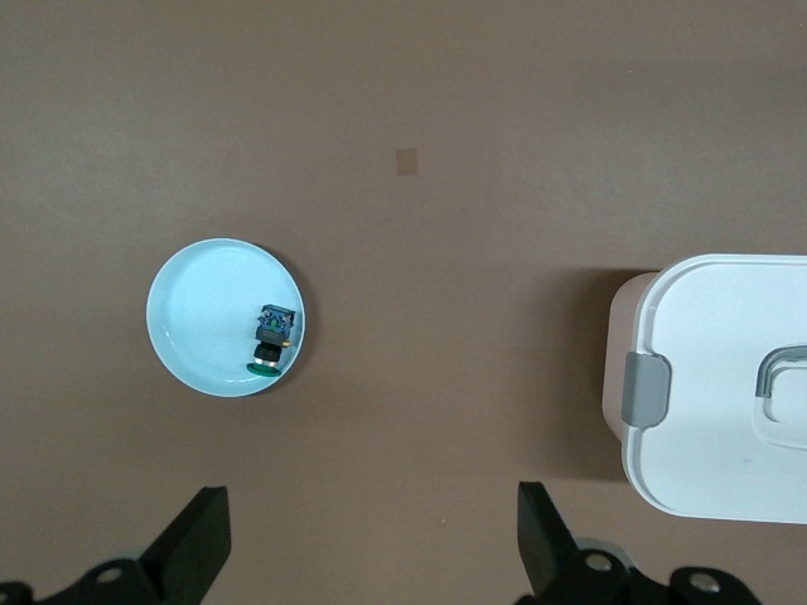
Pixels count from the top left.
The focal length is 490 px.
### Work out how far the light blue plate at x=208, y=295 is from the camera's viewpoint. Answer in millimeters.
Approximately 572 millimeters

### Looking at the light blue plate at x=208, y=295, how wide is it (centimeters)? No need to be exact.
Approximately 18 centimeters

